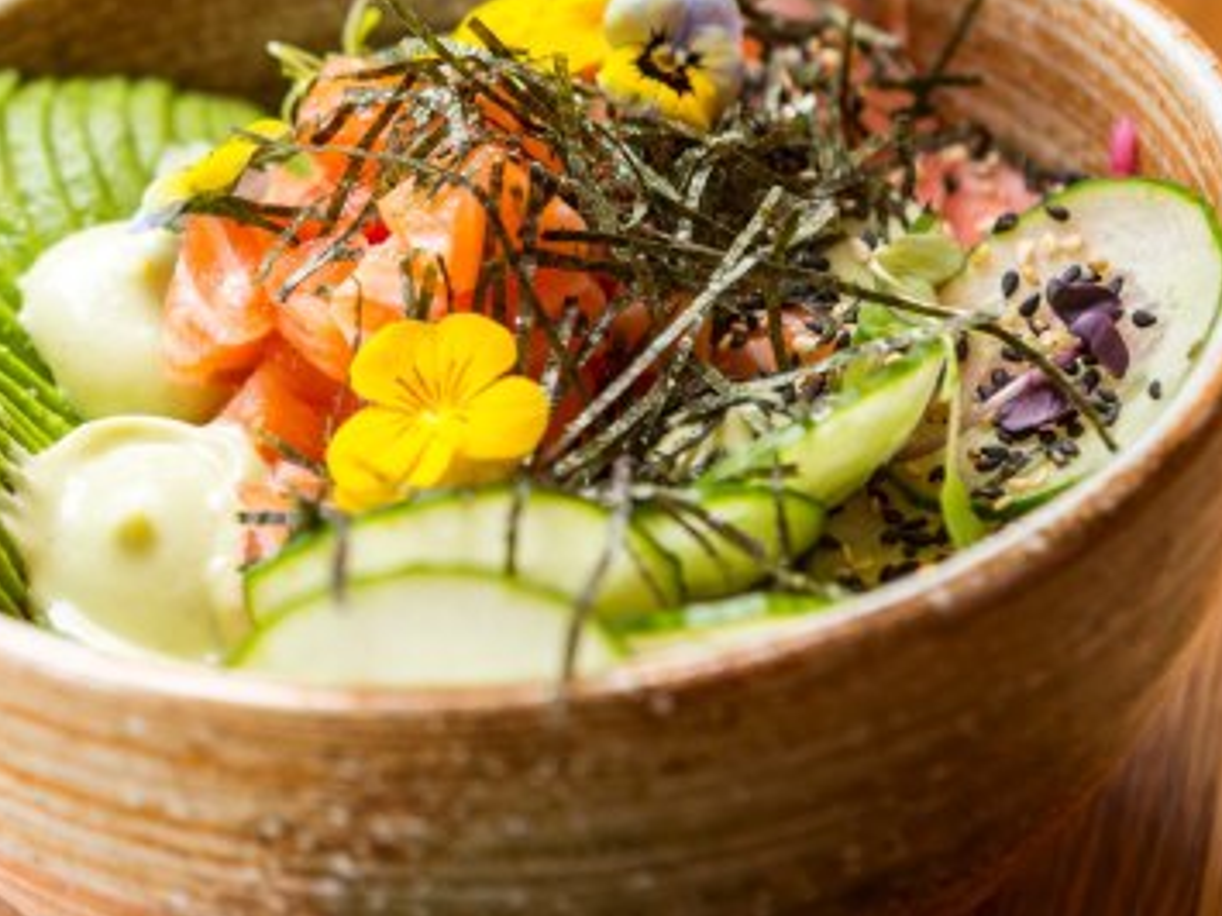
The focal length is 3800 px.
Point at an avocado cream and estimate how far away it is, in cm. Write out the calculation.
Pixel: (135, 535)
Edge pixels: (77, 428), (208, 659)
Size in the image = sqrt((208 - 77)^2 + (659 - 428)^2) = 266 px
Real size ≈ 2.7 cm
Distance = focal length * real size / size in the image = 3800 * 2.7 / 266 = 38.6 cm
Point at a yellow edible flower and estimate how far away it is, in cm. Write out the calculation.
Pixel: (435, 411)
Edge pixels: (332, 473), (518, 349)
Size in the image = sqrt((518 - 332)^2 + (473 - 349)^2) = 224 px
Real size ≈ 2.2 cm
Distance = focal length * real size / size in the image = 3800 * 2.2 / 224 = 37.3 cm
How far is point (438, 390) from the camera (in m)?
0.375
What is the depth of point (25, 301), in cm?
41.9
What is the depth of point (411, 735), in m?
0.328
